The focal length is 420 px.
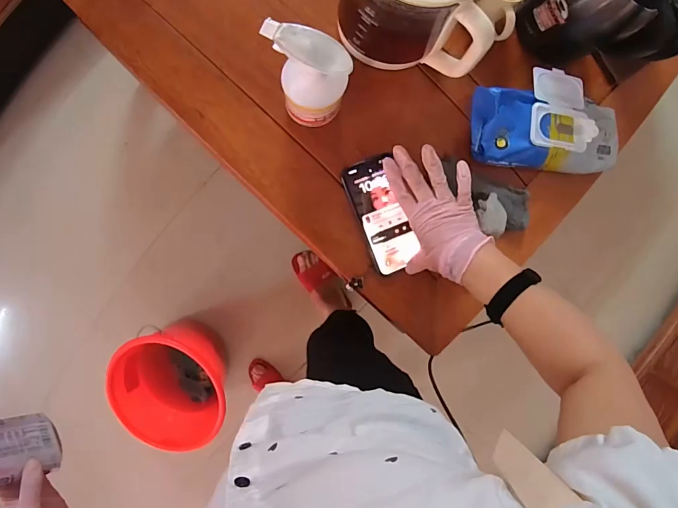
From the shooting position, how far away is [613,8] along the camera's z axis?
1.232 ft

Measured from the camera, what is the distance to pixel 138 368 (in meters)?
1.077

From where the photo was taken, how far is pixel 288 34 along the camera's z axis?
1.126 feet

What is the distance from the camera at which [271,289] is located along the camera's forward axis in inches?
47.92

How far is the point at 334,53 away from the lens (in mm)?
357

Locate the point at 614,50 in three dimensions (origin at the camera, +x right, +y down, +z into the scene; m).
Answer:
(0.392, -0.309, 0.459)

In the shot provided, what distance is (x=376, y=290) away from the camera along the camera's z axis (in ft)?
1.966

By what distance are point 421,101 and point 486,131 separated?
0.105m

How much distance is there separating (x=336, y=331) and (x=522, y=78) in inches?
23.99

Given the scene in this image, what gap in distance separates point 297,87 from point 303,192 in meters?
0.171

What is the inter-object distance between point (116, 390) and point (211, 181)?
0.632m

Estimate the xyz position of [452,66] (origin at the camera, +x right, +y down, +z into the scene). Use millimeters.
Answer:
(147, -256, 509)

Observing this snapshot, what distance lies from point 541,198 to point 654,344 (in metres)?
1.154

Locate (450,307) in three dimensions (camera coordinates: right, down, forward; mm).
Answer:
(165, 80, 601)

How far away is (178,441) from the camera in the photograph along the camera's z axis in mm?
949

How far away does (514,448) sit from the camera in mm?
224

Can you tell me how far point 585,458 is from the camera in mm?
180

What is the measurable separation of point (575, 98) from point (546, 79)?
0.057m
